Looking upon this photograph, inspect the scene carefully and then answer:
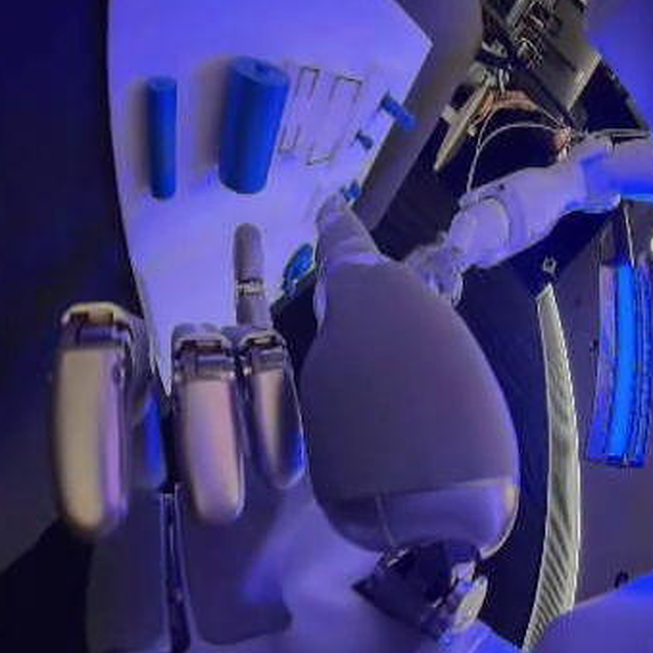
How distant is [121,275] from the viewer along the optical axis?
0.132 m

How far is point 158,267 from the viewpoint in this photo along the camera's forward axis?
6.07 inches

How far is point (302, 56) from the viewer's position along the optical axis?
0.437ft

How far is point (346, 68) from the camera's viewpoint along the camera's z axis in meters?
0.173

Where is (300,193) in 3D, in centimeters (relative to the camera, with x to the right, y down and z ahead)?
(-2.7, -11.4, 26.1)

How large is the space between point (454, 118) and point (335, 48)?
1824 millimetres

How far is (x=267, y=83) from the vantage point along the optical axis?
9.6 cm

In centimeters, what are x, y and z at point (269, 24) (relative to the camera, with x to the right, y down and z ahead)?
(-2.8, -13.1, 9.9)

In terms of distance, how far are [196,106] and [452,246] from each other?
1.222 feet

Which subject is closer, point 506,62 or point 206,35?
point 206,35

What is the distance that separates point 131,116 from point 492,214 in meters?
0.462

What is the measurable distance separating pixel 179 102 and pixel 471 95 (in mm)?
1929

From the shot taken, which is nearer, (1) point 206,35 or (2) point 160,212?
(1) point 206,35

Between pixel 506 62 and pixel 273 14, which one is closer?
pixel 273 14

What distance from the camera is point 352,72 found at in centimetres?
18.2

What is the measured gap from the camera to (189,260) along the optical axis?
0.584ft

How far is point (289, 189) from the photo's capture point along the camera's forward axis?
0.779 ft

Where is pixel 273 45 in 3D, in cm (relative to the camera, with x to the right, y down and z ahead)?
(-2.8, -13.0, 11.1)

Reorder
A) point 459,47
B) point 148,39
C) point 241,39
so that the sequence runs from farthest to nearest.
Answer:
1. point 459,47
2. point 241,39
3. point 148,39

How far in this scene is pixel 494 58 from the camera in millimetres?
458

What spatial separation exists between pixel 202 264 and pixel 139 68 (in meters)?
0.139

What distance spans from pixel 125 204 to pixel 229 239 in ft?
0.344

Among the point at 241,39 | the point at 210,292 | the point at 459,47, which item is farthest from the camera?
the point at 459,47
